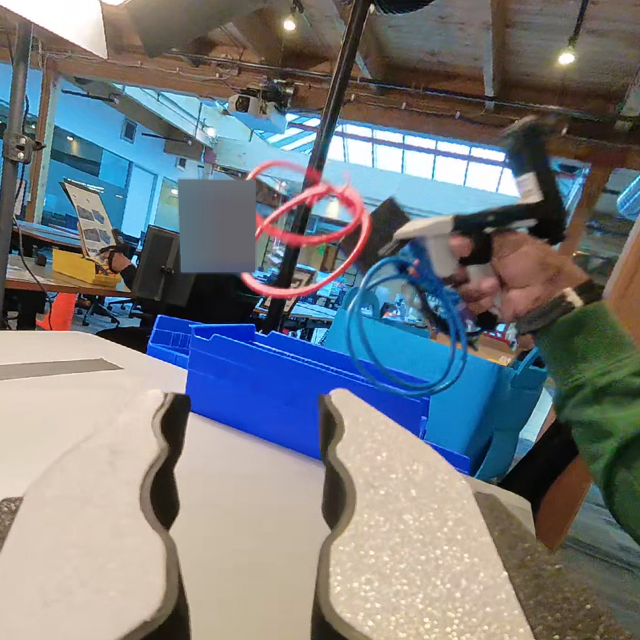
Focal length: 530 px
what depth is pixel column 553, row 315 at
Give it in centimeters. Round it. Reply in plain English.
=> The camera is separated from pixel column 553, row 315 by 60 centimeters.
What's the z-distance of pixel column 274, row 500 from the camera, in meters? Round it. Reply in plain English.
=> Pixel column 274, row 500 has a depth from the camera of 0.45 meters.
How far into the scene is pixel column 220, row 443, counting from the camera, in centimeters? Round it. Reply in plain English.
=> The distance between the lens and pixel column 220, row 443 is 55 centimeters.
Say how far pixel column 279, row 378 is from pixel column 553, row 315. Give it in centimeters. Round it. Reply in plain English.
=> Pixel column 279, row 378 and pixel column 553, row 315 sit about 29 centimeters from each other.
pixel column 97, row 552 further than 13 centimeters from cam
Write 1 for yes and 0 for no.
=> 0
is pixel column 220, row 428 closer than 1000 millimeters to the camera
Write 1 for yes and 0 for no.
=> 1
